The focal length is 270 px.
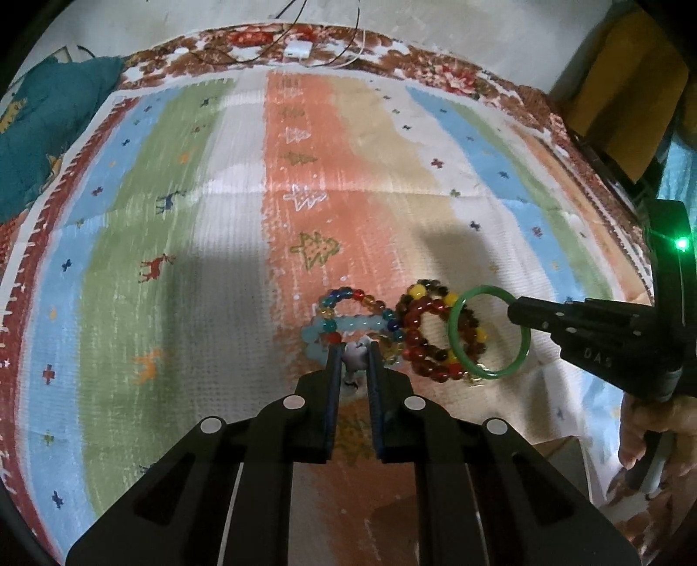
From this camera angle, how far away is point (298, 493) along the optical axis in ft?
0.43

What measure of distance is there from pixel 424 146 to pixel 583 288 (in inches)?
13.17

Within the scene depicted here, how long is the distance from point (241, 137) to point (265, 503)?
36.2 cm

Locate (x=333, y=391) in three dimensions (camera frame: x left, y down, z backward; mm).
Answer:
(6, 34, -83)

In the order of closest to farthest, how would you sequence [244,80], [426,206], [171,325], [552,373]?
[171,325] < [552,373] < [426,206] < [244,80]

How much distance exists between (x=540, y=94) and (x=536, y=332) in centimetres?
117.7

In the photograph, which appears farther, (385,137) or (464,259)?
(385,137)

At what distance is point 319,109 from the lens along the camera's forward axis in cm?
35.7

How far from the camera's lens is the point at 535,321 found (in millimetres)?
160

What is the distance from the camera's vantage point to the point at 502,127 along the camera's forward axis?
1.813 ft

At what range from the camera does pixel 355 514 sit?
0.13 meters

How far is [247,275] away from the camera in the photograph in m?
0.20

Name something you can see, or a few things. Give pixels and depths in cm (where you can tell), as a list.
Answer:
- teal cushion (48, 131)
- brown box (619, 92)
- striped cloth (244, 209): 22.9 cm
- multicoloured bead bracelet (349, 301)
- pale stone-chip bracelet (355, 357)

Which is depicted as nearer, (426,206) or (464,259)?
(464,259)

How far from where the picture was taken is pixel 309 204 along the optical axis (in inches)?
9.75

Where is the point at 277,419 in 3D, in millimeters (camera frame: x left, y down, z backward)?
(21, 37, -67)

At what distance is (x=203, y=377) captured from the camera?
15.3cm

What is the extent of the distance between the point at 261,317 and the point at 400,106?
18.59 inches
